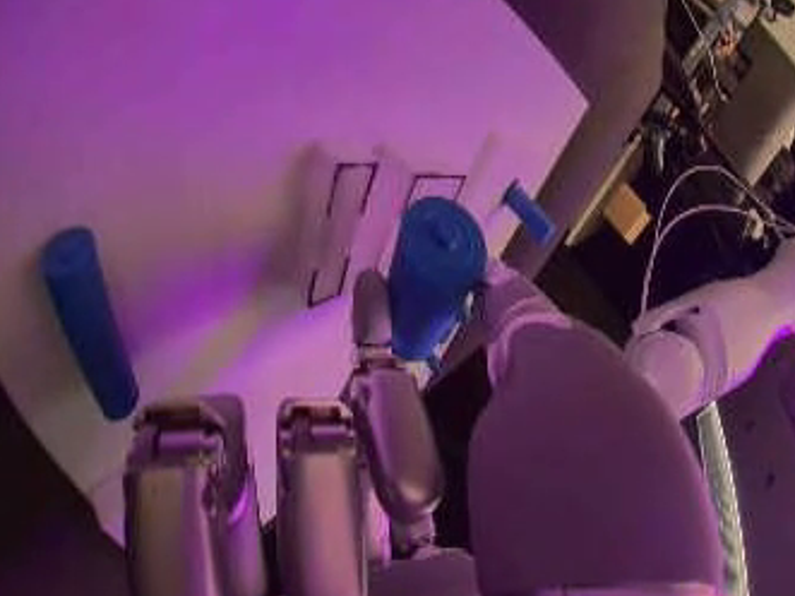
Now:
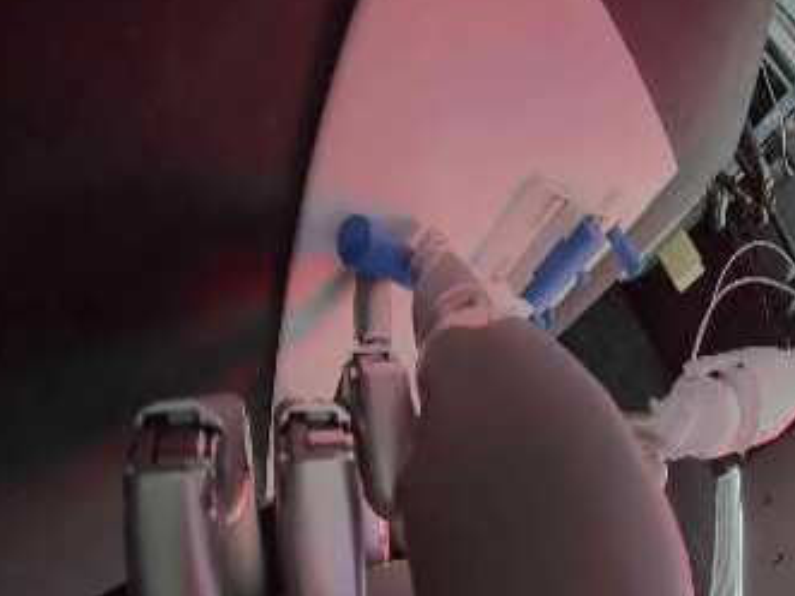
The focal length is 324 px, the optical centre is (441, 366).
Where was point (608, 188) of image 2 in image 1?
[479, 139]
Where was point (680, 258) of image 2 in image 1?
[626, 210]
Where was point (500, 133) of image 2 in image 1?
[200, 116]
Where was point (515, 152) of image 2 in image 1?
[249, 131]
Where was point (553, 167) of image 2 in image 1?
[346, 128]
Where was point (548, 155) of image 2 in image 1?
[323, 113]
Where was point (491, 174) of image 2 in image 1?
[224, 175]
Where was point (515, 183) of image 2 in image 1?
[283, 172]
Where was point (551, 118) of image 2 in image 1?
[292, 60]
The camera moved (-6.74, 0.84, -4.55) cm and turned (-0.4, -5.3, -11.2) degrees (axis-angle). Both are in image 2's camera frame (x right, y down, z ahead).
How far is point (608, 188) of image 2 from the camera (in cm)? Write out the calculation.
In image 1: (479, 139)
Lens distortion: too large to triangulate
Estimated depth ~ 20.8 cm
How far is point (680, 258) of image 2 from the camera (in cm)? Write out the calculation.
In image 1: (626, 210)
Lens distortion: too large to triangulate
Estimated depth ~ 175.0 cm
